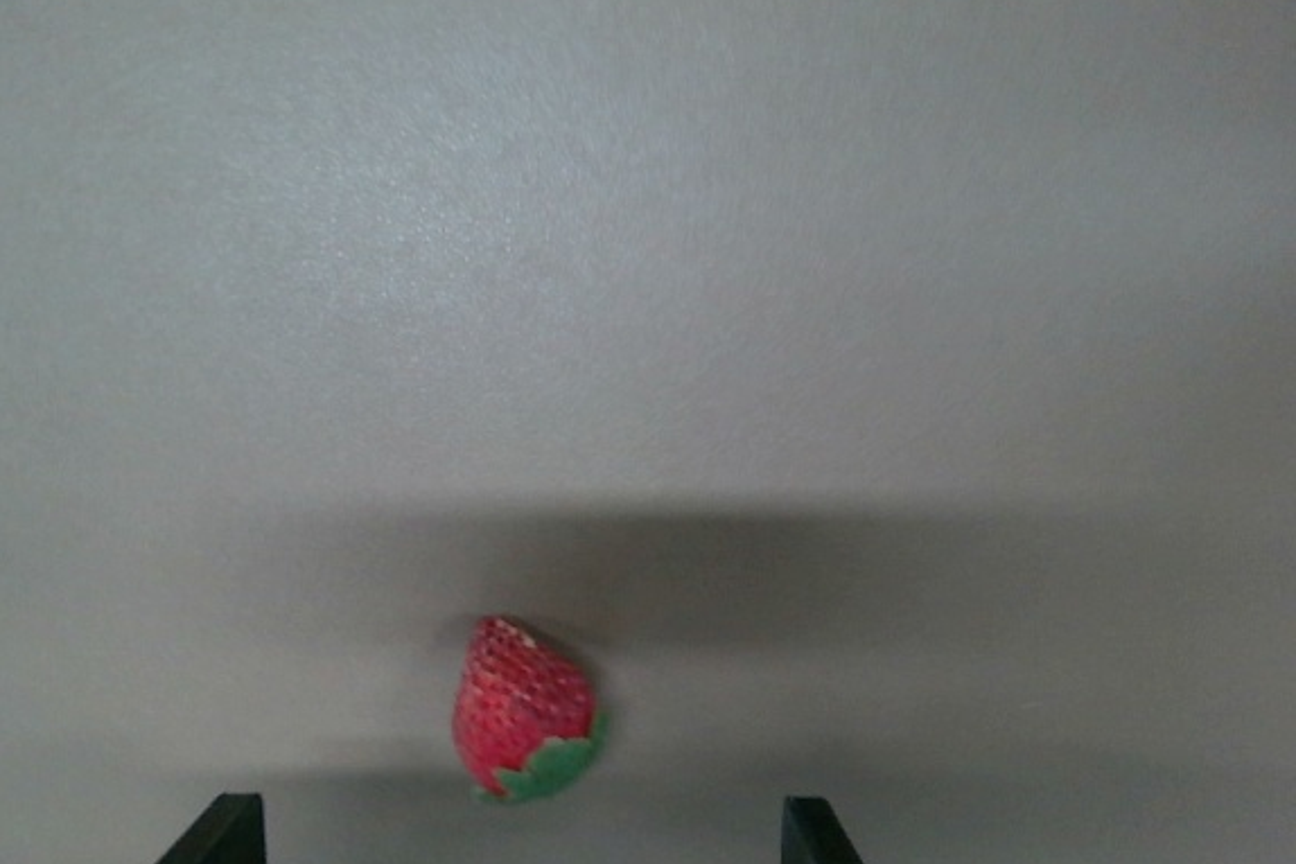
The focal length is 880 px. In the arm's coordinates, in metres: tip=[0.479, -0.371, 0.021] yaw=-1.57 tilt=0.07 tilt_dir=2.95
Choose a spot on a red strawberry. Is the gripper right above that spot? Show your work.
Red strawberry: at (524, 723)
Where the gripper would land: (528, 792)
Error right in the image ≈ 0.000 m
Error up in the image ≈ 0.015 m
Image right, in the arm's axes = (cos(yaw), sin(yaw)) = (cos(-1.57), sin(-1.57)) = (0.001, -1.000)
Image up, in the arm's axes = (-sin(yaw), cos(yaw)) = (1.000, 0.001)
Move = error right * image right + error up * image up = 0.000 * (0.001, -1.000) + 0.015 * (1.000, 0.001) = (0.015, 0.000) m
Target = tip + move = (0.479, -0.371) + (0.015, 0.000) = (0.494, -0.371) m
Length of the move = sqrt(0.015^2 + 0.000^2) = 0.015 m
Lined up (within 0.02 m)? 0.015 < 0.02, so yes
